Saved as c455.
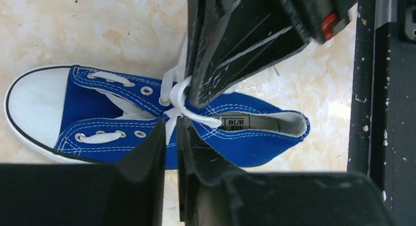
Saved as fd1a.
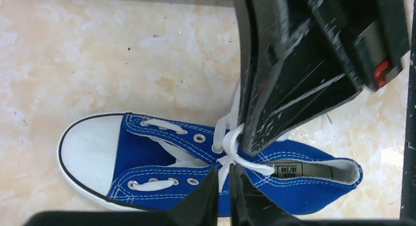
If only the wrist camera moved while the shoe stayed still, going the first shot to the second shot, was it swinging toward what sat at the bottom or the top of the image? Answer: the top
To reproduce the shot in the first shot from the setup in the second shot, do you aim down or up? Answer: down
